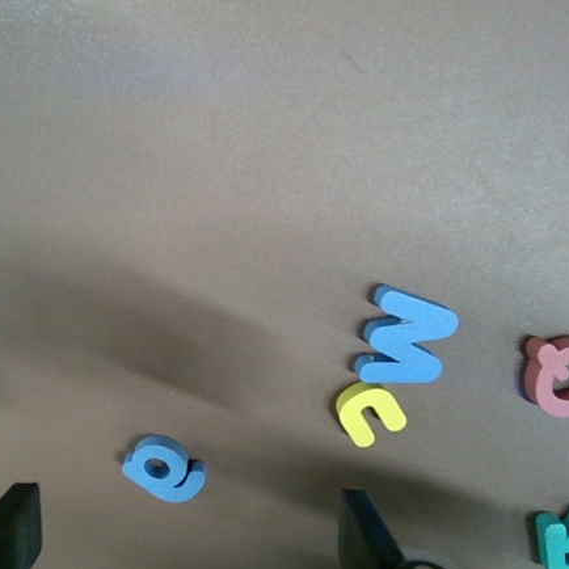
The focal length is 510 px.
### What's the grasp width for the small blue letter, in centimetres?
3

